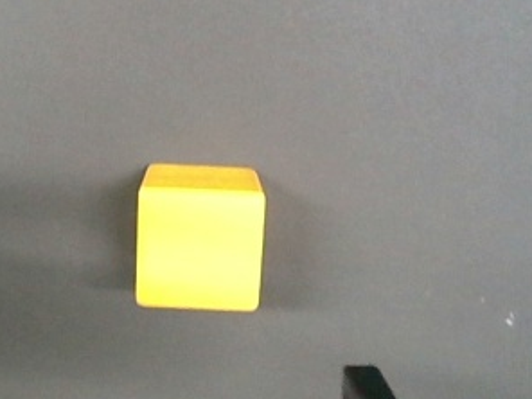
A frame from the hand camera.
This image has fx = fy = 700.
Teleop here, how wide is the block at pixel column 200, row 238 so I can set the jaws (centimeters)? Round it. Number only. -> 5
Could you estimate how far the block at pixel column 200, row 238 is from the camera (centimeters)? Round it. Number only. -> 28
